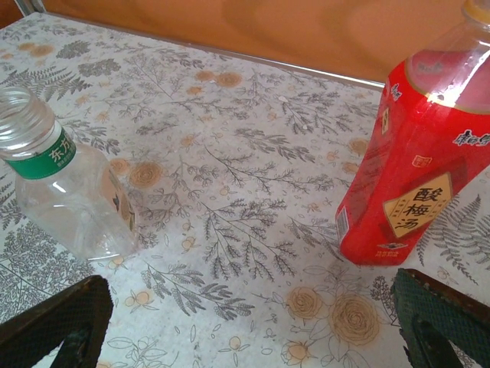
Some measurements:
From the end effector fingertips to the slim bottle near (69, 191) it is 0.17 metres.
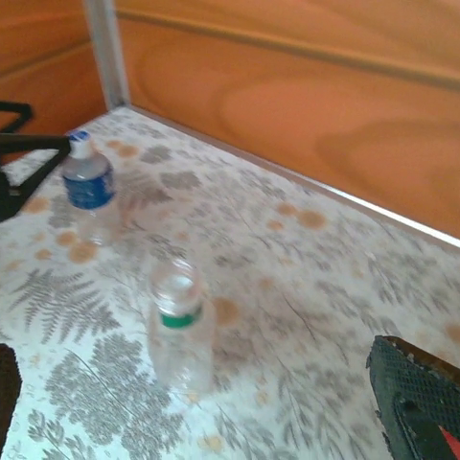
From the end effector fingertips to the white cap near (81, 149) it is 0.38 metres.
